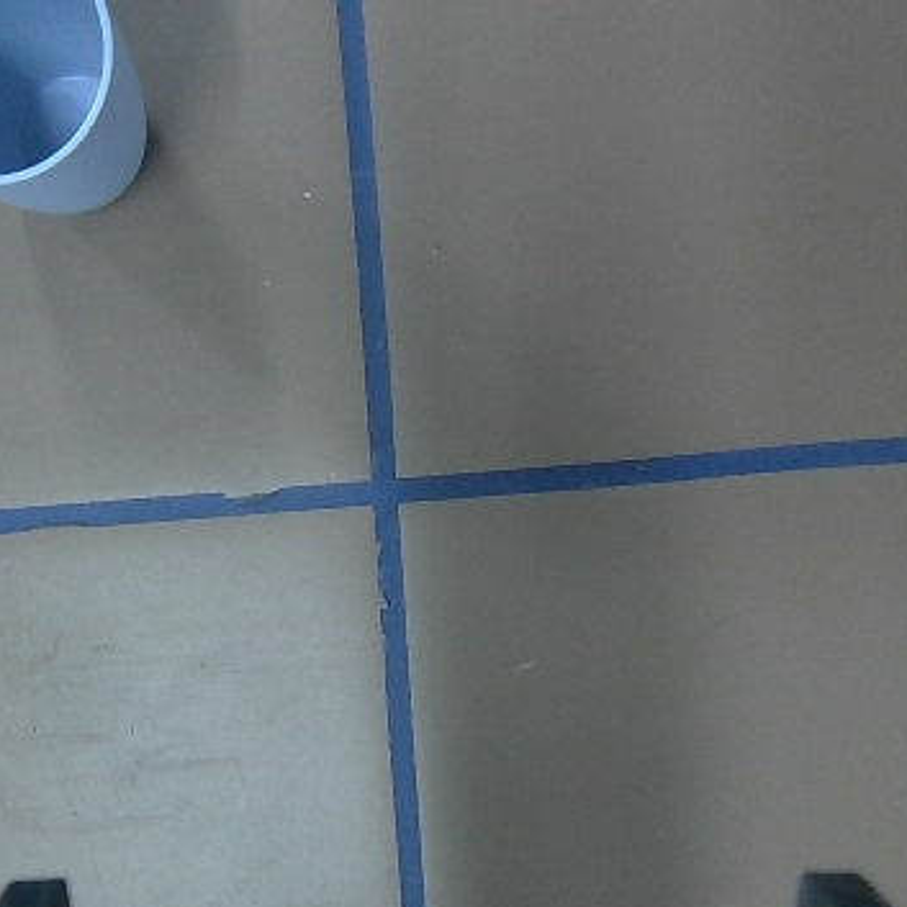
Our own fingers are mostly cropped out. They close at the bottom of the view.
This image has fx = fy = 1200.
What about the cup @ (11, 96), within 18 centimetres of the jaw tips? Answer: No
